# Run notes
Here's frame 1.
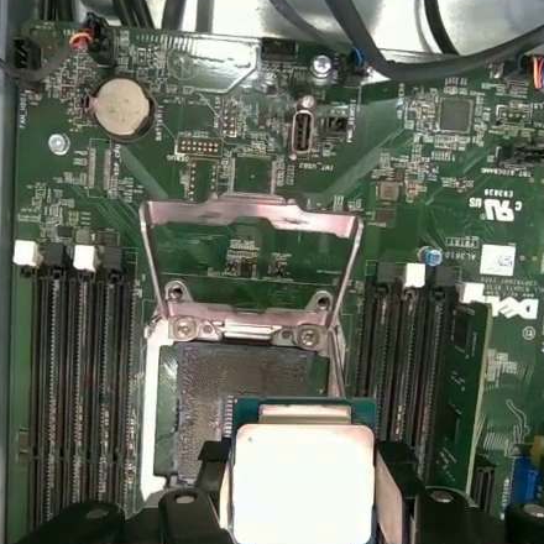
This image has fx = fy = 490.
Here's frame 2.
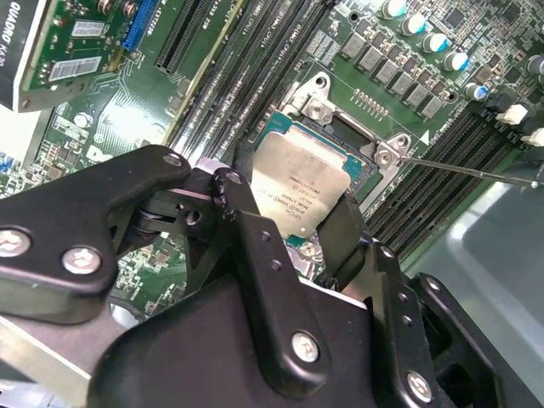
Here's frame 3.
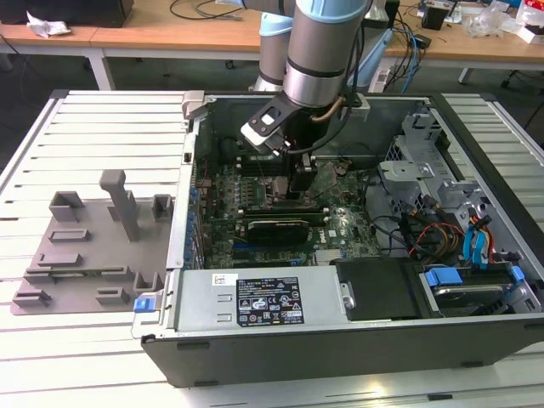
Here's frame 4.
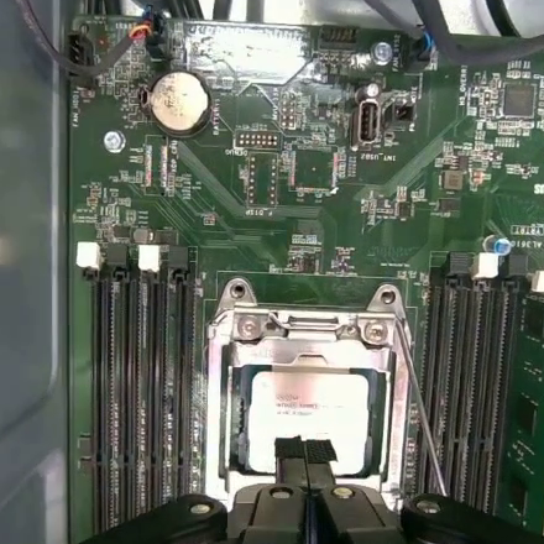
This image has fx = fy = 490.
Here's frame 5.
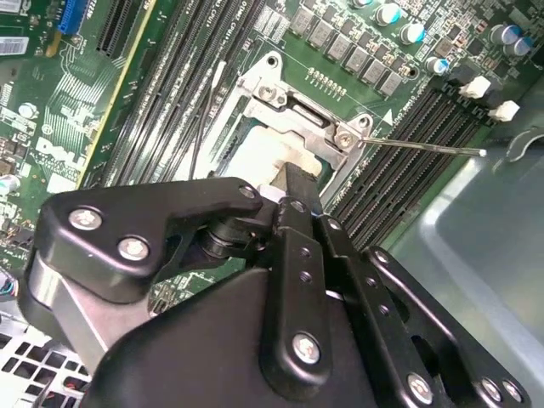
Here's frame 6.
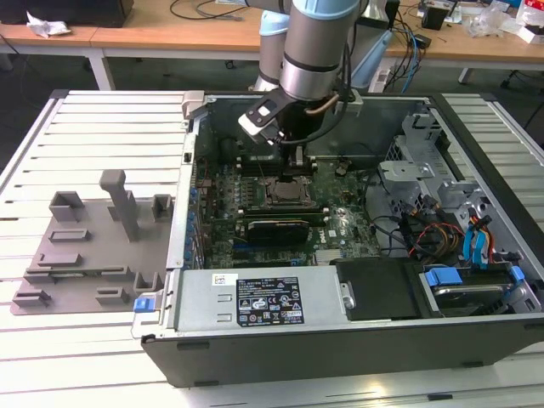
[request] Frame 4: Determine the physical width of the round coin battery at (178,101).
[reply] 22 mm
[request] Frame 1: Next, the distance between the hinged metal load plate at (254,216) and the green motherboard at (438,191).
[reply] 72 mm
